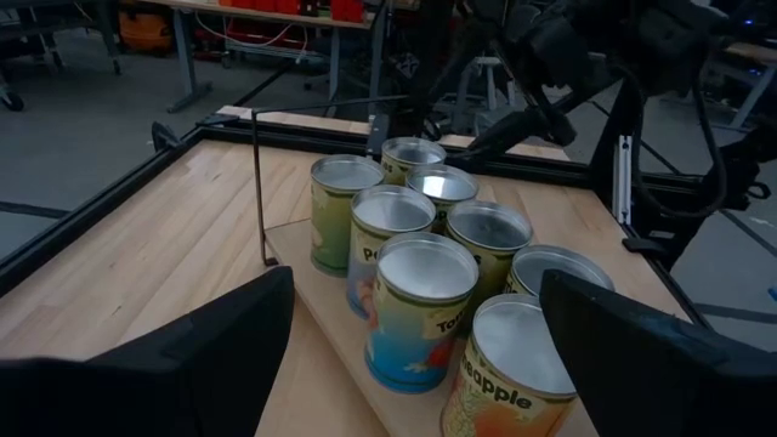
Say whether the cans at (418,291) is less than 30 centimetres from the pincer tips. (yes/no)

Yes.

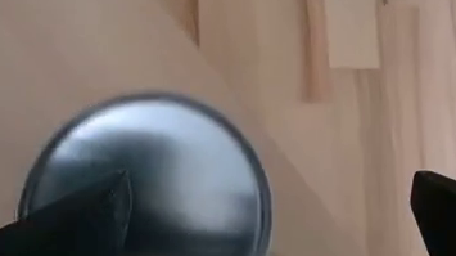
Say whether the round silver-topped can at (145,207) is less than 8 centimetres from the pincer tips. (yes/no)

Yes.

